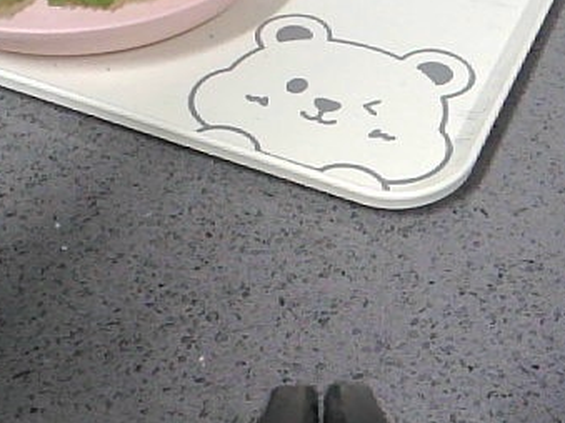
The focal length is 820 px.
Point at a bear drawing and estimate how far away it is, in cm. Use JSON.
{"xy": [350, 109], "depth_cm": 34.8}
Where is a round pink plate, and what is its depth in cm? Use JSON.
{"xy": [165, 0], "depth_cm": 39.7}
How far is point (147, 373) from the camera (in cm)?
26.1
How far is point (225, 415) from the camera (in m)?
0.25
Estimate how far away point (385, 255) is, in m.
0.29
